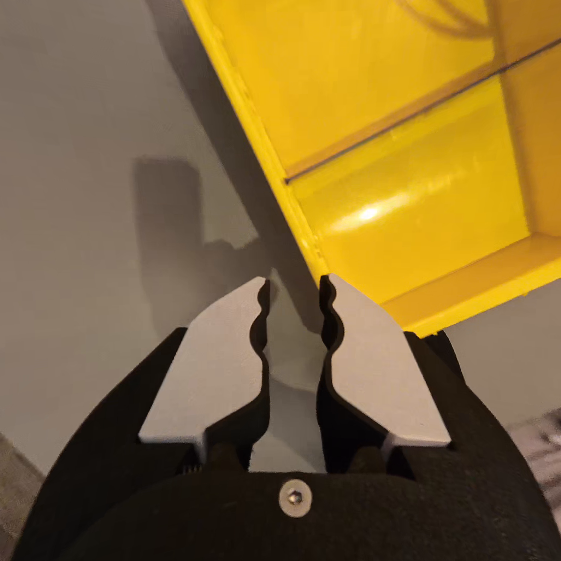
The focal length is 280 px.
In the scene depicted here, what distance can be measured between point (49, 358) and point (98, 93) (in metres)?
0.23

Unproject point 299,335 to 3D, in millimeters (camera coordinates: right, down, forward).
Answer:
(20, 55, 273)

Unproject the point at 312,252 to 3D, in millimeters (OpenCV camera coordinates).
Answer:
(20, -16, 174)

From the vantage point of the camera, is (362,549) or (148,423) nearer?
(362,549)

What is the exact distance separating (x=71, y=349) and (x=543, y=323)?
46.1 cm

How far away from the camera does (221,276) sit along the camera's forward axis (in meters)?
0.26

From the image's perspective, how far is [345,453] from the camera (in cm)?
28.4

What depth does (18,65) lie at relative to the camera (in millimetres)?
223

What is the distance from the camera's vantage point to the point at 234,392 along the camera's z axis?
7.1cm

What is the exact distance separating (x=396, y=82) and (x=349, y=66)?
0.04m

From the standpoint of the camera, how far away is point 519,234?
24.5 centimetres

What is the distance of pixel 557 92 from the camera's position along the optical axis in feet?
0.62

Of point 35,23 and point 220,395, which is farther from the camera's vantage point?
point 35,23

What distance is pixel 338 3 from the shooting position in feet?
0.68

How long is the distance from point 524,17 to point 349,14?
4.55 inches

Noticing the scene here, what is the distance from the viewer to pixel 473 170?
0.23 metres

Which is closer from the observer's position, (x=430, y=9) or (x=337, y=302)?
(x=337, y=302)

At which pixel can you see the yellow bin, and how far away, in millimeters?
(400, 113), 225 millimeters
